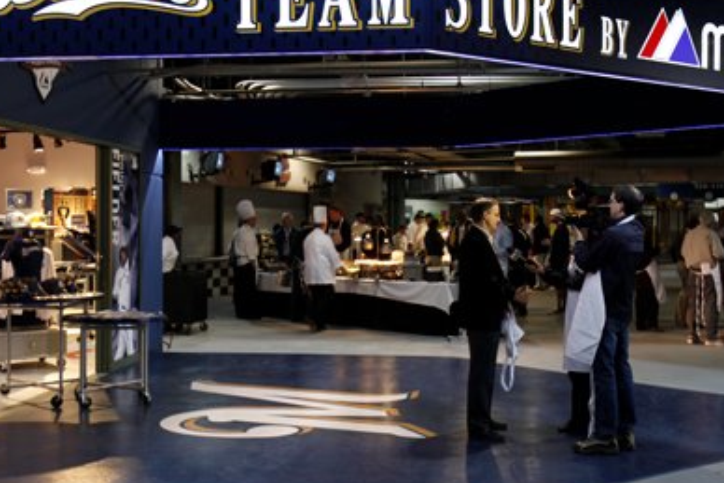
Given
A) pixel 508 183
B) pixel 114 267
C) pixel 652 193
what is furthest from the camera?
pixel 652 193

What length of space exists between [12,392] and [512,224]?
8859mm

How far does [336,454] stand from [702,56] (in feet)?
12.0

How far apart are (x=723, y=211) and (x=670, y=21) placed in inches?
294

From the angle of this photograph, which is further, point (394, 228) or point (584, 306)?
point (394, 228)

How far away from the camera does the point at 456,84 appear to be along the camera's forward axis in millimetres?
10311

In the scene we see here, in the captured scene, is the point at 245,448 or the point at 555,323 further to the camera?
the point at 555,323

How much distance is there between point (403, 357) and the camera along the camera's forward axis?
9086 millimetres

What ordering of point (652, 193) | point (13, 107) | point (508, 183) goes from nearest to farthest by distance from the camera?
1. point (13, 107)
2. point (508, 183)
3. point (652, 193)

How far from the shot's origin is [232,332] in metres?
11.2

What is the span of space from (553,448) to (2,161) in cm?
1117

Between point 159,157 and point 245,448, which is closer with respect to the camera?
point 245,448

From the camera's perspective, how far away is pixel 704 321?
34.0ft

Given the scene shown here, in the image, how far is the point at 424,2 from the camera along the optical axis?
417 cm

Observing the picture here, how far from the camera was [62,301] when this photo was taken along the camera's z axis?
6.50m

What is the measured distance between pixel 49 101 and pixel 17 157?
7258mm

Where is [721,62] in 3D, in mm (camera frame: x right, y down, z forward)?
(2515, -1256, 5543)

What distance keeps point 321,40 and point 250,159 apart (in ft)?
42.4

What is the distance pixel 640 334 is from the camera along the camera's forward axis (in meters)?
11.1

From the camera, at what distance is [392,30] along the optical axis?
418cm

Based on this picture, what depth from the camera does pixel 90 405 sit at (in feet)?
22.1

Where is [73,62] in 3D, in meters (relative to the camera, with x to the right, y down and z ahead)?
(-2.63, -1.63, 7.18)

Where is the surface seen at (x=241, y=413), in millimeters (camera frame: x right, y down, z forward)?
(-968, 1379, 6400)
